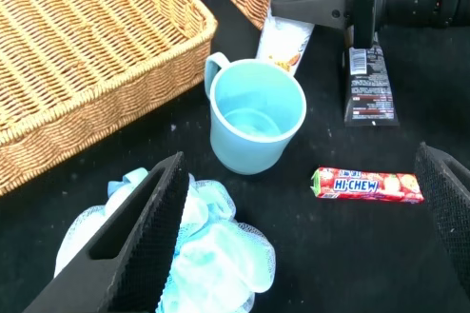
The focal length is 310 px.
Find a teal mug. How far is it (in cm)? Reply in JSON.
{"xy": [254, 91], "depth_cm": 29.0}
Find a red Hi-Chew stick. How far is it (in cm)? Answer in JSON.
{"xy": [341, 184], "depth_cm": 32.0}
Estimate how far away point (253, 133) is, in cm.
32.5
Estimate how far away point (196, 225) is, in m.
0.200
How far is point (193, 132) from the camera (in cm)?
32.5
